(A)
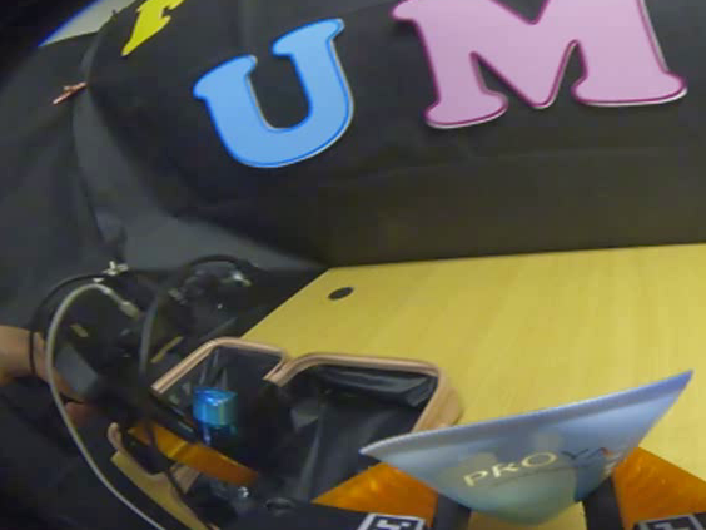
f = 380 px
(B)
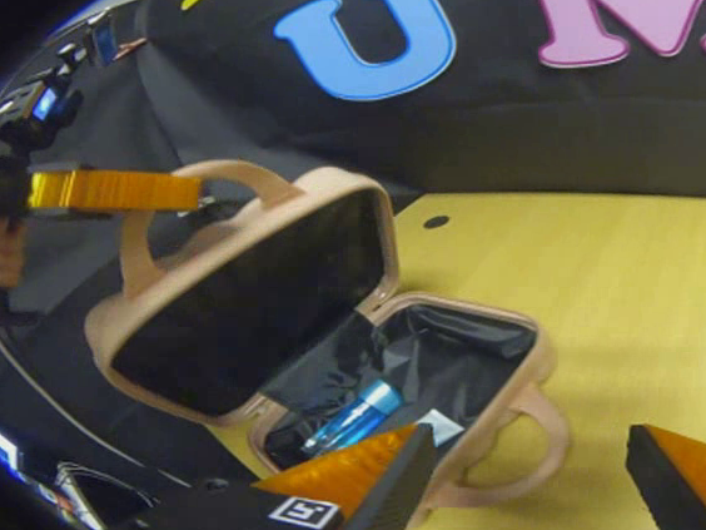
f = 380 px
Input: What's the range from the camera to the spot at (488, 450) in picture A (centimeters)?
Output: 6.8 cm
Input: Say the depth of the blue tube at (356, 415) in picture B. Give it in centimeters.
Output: 38.4 cm
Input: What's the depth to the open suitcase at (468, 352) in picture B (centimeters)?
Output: 40.4 cm
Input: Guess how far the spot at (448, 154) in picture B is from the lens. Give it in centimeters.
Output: 67.8 cm
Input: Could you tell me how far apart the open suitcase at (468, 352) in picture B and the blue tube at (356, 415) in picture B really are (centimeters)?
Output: 15.3 cm
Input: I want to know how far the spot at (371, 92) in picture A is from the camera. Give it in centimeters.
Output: 55.9 cm
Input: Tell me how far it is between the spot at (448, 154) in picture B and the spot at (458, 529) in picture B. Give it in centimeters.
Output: 66.7 cm
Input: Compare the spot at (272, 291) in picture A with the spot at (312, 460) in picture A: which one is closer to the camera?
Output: the spot at (312, 460) in picture A
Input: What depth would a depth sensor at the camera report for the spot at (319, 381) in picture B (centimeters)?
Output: 43.2 cm
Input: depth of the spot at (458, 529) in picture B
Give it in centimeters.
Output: 24.9 cm
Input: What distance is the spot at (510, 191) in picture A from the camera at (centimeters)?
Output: 55.9 cm
